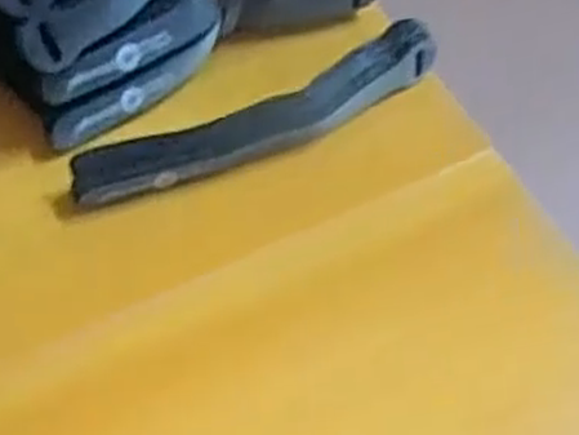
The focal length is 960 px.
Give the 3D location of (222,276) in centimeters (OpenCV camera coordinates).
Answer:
(-3.0, 2.7, 42.4)

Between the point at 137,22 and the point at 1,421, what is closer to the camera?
the point at 1,421

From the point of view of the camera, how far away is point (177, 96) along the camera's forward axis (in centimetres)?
52.8

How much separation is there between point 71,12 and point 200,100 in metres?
0.09

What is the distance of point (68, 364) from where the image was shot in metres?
0.41

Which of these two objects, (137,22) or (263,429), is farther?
(137,22)

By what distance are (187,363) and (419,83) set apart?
21.4 centimetres

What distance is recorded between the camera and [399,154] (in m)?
0.53

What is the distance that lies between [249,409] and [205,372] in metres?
0.03

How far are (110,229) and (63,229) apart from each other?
22 millimetres

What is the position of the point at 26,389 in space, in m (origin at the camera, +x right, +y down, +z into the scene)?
(-0.114, 0.074, 0.407)

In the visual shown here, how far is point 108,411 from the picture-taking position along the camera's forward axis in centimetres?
39.9

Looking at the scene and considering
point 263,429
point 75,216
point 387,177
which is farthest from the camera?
point 387,177

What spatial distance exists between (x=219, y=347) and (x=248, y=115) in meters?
0.13

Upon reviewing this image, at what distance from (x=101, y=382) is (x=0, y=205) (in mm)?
122

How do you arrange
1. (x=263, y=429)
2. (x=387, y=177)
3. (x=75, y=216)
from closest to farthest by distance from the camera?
(x=263, y=429), (x=75, y=216), (x=387, y=177)

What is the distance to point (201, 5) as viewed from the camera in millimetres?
504

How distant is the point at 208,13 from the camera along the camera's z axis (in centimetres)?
50.9

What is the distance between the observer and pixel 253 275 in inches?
16.67

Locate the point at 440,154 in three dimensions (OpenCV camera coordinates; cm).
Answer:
(8.3, -3.4, 53.5)

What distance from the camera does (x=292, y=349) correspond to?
407mm

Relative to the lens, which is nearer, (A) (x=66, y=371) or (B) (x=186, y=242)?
(A) (x=66, y=371)

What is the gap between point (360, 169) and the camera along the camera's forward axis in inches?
20.88
